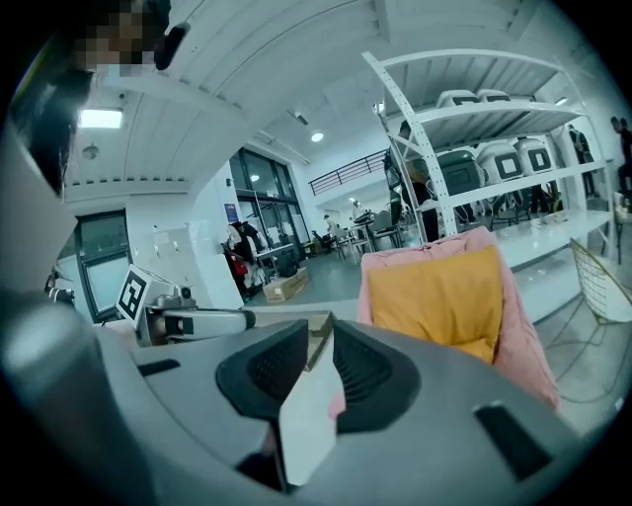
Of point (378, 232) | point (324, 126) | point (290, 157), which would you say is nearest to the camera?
point (378, 232)

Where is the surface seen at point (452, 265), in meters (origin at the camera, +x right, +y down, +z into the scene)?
(0.448, 0.054, 0.405)

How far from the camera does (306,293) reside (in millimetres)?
2180

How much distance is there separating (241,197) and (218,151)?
2.331m

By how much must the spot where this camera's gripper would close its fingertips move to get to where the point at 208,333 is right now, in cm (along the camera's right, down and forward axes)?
(-11.2, 3.6, 1.6)

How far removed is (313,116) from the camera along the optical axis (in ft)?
13.623

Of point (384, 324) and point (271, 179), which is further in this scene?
point (271, 179)

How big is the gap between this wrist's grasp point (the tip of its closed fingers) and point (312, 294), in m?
2.046

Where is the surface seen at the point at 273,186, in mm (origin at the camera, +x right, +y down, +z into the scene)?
(-1837, -2429, 5297)

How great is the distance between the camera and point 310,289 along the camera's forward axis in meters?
2.284

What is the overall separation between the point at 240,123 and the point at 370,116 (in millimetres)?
5455

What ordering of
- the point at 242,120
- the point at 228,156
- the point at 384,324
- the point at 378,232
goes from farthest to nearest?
the point at 378,232
the point at 228,156
the point at 242,120
the point at 384,324

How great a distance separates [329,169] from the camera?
6.021 meters

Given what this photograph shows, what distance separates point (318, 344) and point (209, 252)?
7.792ft

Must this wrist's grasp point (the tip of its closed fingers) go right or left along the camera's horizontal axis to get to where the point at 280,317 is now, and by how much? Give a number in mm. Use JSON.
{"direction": "left", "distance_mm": 516}

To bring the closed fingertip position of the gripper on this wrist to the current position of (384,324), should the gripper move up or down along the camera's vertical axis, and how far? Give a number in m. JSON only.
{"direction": "down", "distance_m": 0.214}

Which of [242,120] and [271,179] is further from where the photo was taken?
[271,179]

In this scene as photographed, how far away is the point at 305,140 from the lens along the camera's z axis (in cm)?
532.6

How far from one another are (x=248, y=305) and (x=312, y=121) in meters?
6.065

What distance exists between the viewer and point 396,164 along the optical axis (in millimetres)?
1311

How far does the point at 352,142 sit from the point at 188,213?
622.2 centimetres

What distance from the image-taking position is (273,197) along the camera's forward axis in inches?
199.34

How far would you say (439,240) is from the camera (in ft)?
1.881

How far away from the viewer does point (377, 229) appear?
241.1cm

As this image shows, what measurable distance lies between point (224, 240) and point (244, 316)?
122.72 inches

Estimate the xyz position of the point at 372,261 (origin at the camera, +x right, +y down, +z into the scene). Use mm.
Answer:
(260, 60, 718)

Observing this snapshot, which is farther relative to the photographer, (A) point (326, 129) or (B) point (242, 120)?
(A) point (326, 129)
